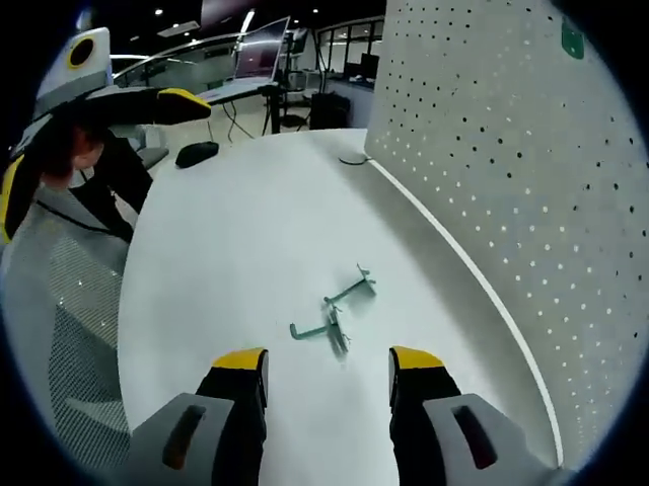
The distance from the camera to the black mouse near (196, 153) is 341 mm.
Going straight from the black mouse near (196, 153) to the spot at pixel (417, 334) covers 472 mm.
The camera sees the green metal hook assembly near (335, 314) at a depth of 166 mm.
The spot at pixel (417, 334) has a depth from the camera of 174 mm.
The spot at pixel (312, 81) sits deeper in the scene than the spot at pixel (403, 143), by 3468 mm.
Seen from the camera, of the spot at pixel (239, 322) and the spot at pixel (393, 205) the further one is the spot at pixel (393, 205).
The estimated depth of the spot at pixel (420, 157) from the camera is 261 mm.
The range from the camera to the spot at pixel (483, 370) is 146 mm.
